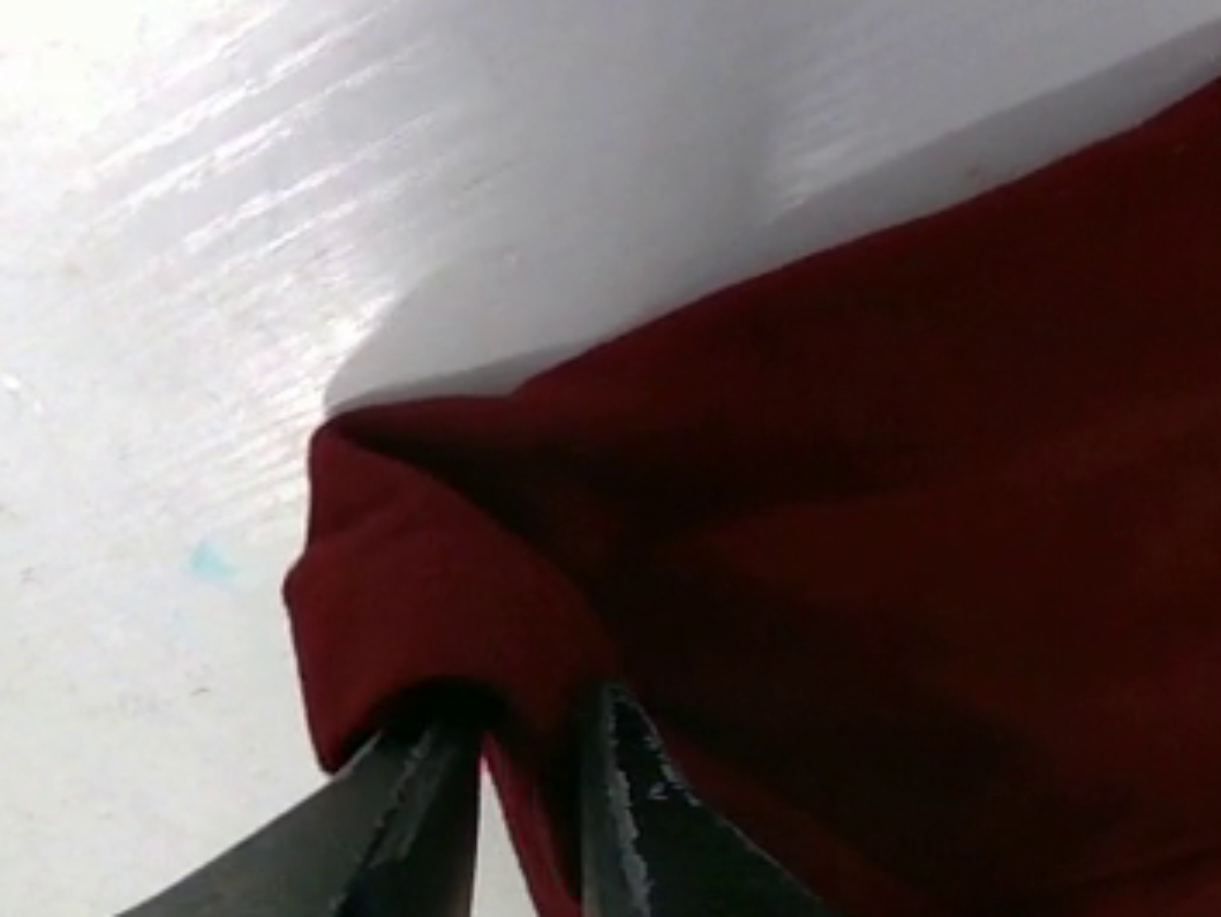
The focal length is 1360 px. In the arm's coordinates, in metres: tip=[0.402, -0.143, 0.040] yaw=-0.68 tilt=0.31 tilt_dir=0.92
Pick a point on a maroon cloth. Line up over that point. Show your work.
Maroon cloth: at (1146, 555)
Going straight down, the gripper lands at: (529, 706)
Offset right in the picture: about 0.075 m
Offset up in the picture: about 0.004 m
Picture right, in the arm's axes = (cos(yaw), sin(yaw)) = (cos(-0.68), sin(-0.68)) = (0.778, -0.629)
Picture up, in the arm's axes = (-sin(yaw), cos(yaw)) = (0.629, 0.778)
Move = offset right * picture right + offset up * picture up = 0.075 * (0.778, -0.629) + 0.004 * (0.629, 0.778) = (0.061, -0.044) m
New position = tip + move = (0.402, -0.143) + (0.061, -0.044) = (0.463, -0.187) m
Length of the move = sqrt(0.061^2 + (-0.044)^2) = 0.075 m
Lined up before the move (within 0.02 m)? 0.075 >= 0.02, so no
